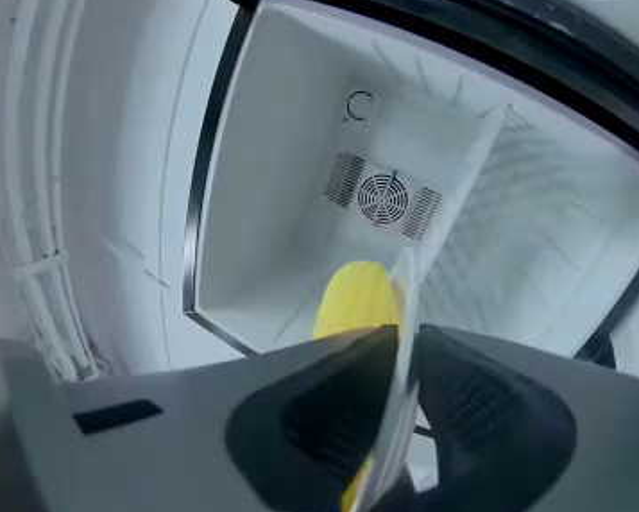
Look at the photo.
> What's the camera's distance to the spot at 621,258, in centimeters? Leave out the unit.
15.4
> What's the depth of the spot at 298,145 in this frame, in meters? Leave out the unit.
0.370
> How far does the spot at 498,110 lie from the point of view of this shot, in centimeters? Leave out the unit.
18.4
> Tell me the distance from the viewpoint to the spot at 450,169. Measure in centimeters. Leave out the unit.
35.5
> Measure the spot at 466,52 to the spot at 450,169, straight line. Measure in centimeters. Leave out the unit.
23.7
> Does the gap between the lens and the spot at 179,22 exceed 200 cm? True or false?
false
